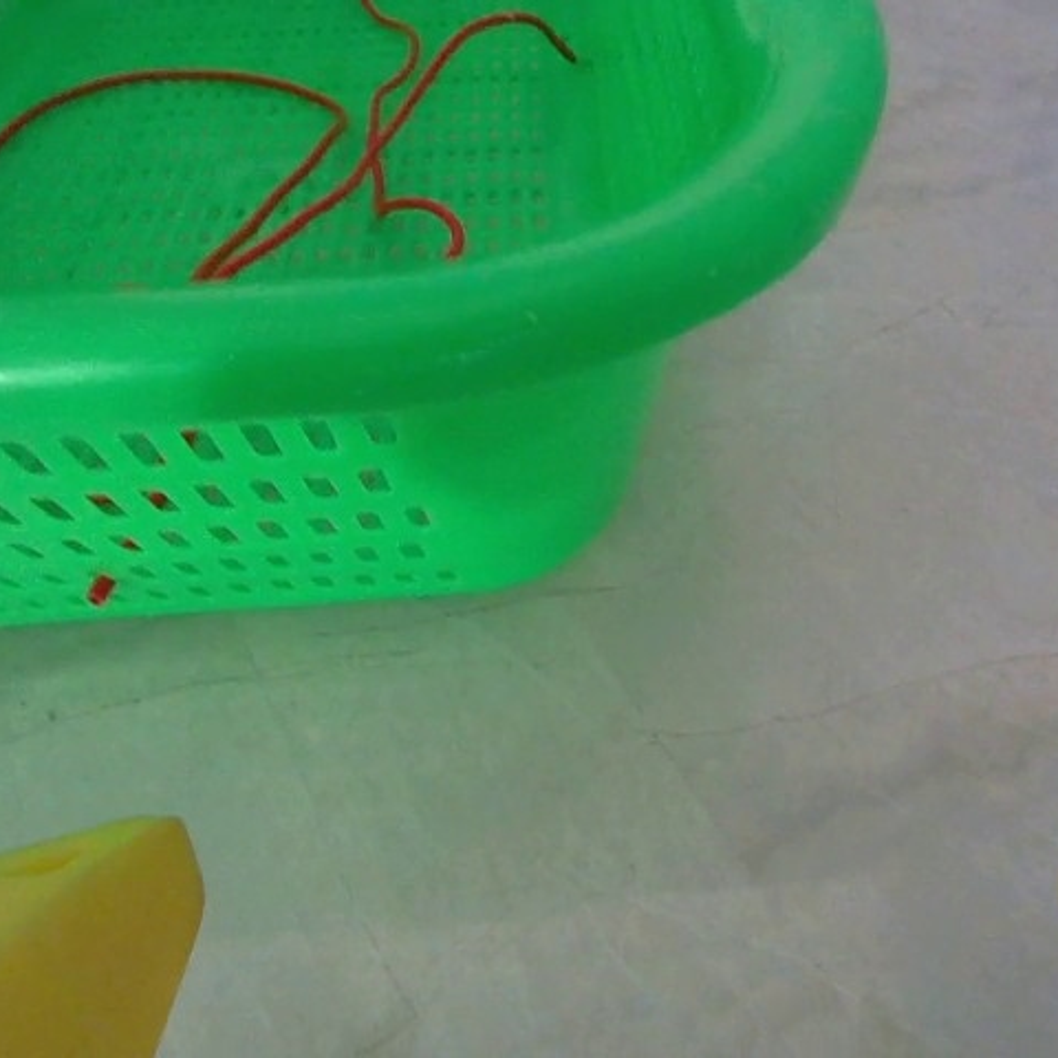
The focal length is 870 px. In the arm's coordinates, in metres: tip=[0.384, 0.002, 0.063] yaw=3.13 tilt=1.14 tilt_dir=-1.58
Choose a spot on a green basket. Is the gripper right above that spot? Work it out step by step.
Green basket: at (497, 417)
Spot straight below the gripper: (632, 970)
Gap right in the picture ≈ -0.016 m
Gap up in the picture ≈ 0.047 m
Picture right, in the arm's axes = (cos(yaw), sin(yaw)) = (cos(3.13), sin(3.13)) = (-1.000, 0.012)
Picture up, in the arm's axes = (-sin(yaw), cos(yaw)) = (-0.012, -1.000)
Move = gap right · picture right + gap up · picture up = -0.016 · (-1.000, 0.012) + 0.047 · (-0.012, -1.000) = (0.015, -0.047) m
Goal = tip + move = (0.384, 0.002) + (0.015, -0.047) = (0.399, -0.045) m
Distance to move = √(0.015² + (-0.047)²) = 0.049 m
Lined up (within 0.02 m)? 0.049 ≥ 0.02, so no
